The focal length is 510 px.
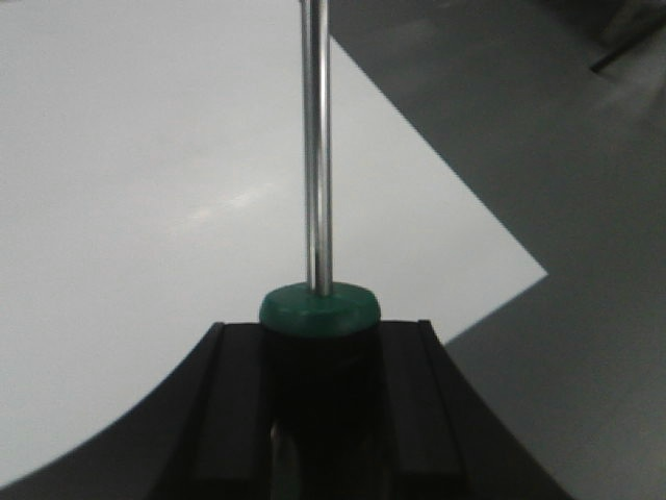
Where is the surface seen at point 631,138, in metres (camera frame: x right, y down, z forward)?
(1.100, -0.315, 1.847)

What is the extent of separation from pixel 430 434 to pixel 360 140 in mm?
584

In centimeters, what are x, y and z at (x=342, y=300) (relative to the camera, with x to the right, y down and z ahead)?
(0.5, 1.6, 11.4)

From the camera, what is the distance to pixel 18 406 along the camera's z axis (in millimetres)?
393

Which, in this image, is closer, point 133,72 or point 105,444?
point 105,444

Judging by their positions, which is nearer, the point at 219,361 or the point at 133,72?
the point at 219,361

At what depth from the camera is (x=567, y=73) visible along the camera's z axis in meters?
2.00

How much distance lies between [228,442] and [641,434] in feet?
4.93

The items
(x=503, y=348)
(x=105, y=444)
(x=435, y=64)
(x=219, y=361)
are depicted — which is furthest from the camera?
(x=435, y=64)

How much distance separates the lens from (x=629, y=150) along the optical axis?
1805 millimetres

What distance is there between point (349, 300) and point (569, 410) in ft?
4.42

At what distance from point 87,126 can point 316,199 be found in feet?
1.78

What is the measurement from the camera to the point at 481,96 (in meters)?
1.84

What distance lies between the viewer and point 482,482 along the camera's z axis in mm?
62

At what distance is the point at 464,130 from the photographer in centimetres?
173.1

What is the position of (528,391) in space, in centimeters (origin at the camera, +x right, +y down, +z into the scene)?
(49.8, 39.8, 125.2)

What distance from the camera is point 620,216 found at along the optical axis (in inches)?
63.33

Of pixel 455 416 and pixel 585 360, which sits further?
pixel 585 360

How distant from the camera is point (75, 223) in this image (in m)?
0.49

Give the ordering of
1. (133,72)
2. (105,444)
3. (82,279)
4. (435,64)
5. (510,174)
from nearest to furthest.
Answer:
(105,444)
(82,279)
(133,72)
(510,174)
(435,64)

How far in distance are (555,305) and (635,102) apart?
1052mm

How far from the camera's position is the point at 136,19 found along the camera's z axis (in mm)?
697

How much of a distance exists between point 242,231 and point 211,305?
8.8cm
